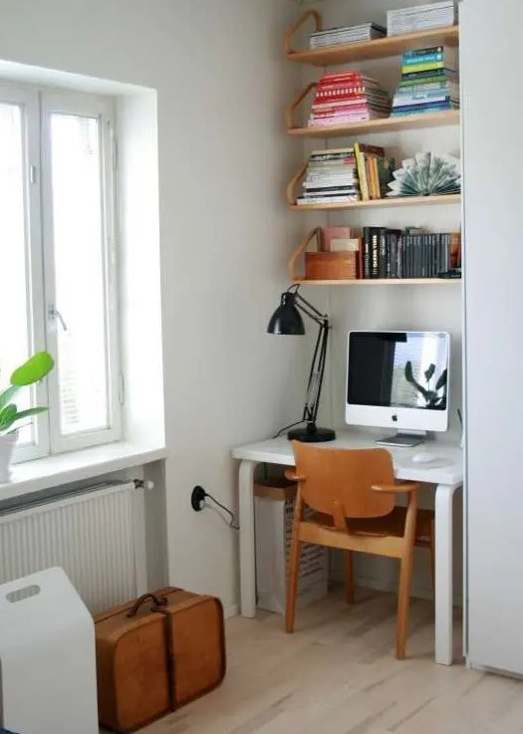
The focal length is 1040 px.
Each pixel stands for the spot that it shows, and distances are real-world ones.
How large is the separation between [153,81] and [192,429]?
131cm

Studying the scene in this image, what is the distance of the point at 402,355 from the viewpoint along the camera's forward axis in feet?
13.8

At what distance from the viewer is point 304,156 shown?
15.0ft

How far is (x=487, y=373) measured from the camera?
3.51 m

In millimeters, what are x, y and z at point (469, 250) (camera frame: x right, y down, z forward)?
(706, -395, 3516)

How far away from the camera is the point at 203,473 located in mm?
4074

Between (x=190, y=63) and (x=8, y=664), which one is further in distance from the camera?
(x=190, y=63)

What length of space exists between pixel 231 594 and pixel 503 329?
5.30 feet

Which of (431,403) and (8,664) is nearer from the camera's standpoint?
(8,664)

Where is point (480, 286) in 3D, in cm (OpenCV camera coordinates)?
(74, -27, 350)

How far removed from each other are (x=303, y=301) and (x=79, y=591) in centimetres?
154

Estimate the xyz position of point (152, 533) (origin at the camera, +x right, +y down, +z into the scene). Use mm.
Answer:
(-413, 632, 3938)

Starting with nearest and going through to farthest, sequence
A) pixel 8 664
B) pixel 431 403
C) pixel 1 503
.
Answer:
pixel 8 664 < pixel 1 503 < pixel 431 403

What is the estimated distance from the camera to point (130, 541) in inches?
150

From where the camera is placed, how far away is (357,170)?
4176 millimetres

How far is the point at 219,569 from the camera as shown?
4.18 m

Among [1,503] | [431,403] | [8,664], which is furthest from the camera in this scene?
[431,403]

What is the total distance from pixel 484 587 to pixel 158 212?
177cm

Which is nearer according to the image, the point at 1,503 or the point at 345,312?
the point at 1,503

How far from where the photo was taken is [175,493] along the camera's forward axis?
13.0ft

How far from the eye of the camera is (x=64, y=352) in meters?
3.77

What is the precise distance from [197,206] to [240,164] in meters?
0.33

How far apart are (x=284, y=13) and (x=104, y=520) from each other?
2253mm
